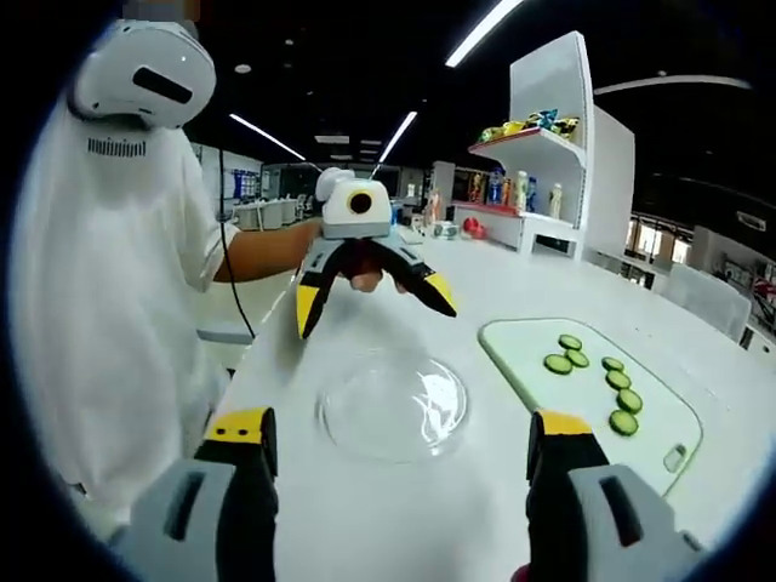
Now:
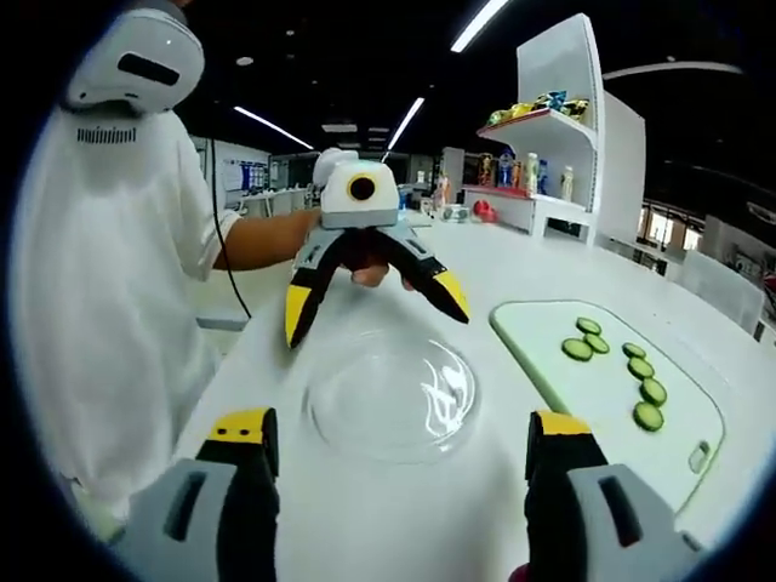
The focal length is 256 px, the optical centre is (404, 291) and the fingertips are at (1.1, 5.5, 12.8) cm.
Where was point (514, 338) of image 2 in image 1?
[501, 355]
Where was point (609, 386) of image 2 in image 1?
[587, 396]
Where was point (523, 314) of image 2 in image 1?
[509, 332]
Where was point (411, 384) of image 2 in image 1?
[407, 395]
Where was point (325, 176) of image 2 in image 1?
[327, 192]
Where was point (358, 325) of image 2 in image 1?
[355, 334]
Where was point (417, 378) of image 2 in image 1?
[412, 390]
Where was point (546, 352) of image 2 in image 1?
[529, 367]
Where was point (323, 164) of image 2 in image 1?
[325, 181]
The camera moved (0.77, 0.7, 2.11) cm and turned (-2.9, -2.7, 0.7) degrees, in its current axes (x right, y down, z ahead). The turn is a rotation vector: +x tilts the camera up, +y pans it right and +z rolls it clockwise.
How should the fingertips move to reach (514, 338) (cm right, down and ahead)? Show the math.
In image 1: (501, 355)
Lens distortion: small
Corrected for the turn = (501, 355) rotated by (2.9, 2.7, -0.7) degrees = (515, 341)
Parallax in y = 341 − 338 = 3 px, too small to triangulate
Depth ≈ 21.5 cm
Right of the camera ≈ 10.1 cm
Down from the camera ≈ 4.3 cm
Offset = (right, down, depth) − fingertips = (10.1, 4.3, 21.5) − (1.1, 5.5, 12.8) = (9.0, -1.2, 8.7) cm
Between the fingers? no
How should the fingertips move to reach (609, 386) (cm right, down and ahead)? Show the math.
In image 1: (587, 396)
Lens distortion: too large to triangulate
Depth ≈ 14.8 cm
Right of the camera ≈ 16.7 cm
Down from the camera ≈ 7.7 cm
Offset = (right, down, depth) − fingertips = (16.7, 7.7, 14.8) − (1.1, 5.5, 12.8) = (15.6, 2.2, 2.0) cm
Between the fingers? no
